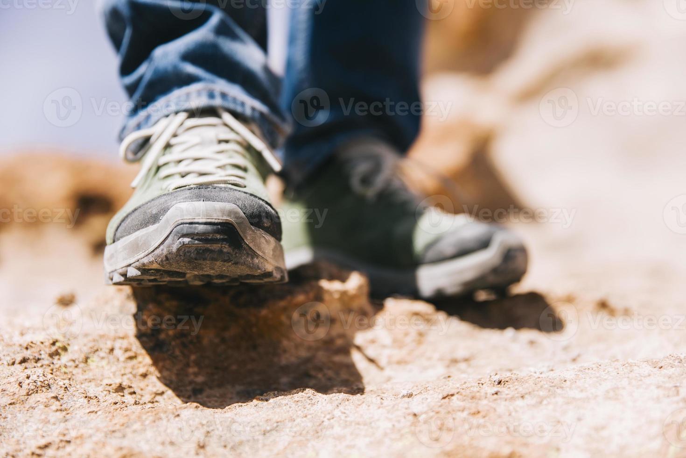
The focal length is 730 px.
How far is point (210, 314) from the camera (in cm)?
47.2
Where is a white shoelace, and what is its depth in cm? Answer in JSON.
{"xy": [198, 150], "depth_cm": 43.9}
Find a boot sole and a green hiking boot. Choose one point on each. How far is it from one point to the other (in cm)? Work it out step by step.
Boot sole: at (436, 275), depth ≈ 55.3 cm
Green hiking boot: at (394, 231), depth ≈ 57.2 cm
Gap across the image ≈ 4.5 cm
Depth gap = 57.2 - 55.3 = 1.9 cm
Straight-line distance = sqrt(gap across the image^2 + depth gap^2) = sqrt(4.5^2 + 1.9^2) = 4.9 cm
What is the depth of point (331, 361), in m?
0.476
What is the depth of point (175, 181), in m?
0.424
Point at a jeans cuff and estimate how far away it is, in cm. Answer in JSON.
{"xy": [211, 100], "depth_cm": 45.5}
